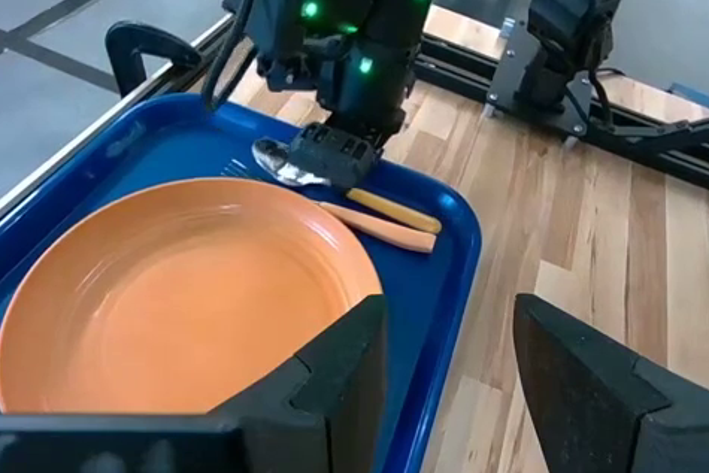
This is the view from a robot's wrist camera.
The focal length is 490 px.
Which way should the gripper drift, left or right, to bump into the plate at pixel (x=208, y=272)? left
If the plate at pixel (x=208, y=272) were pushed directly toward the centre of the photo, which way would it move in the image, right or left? right
